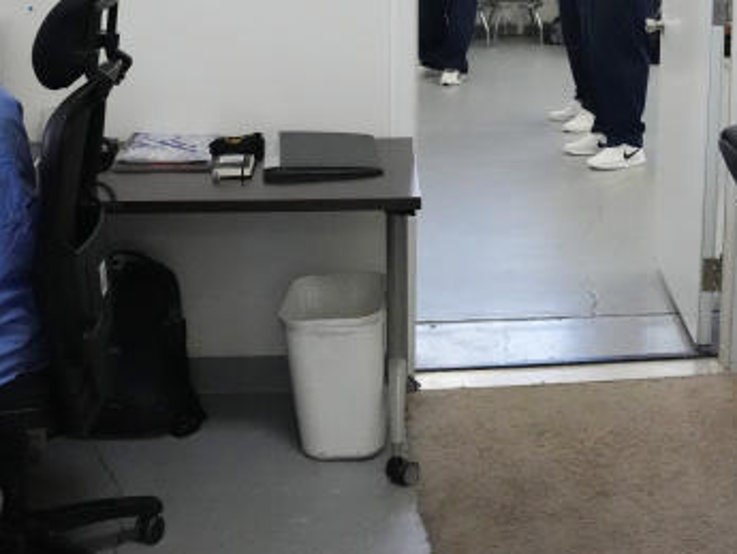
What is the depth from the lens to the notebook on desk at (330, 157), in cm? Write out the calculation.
Edges: (264, 168), (382, 164)
Actual size across the view ≈ 27.7 cm
Size in the image = √((382 - 264)² + (168 - 164)²) = 118 px
Focal length ≈ 1420 px
Distance from the camera = focal length · actual size / size in the image = 1420 · 27.7 / 118 = 333.3 cm
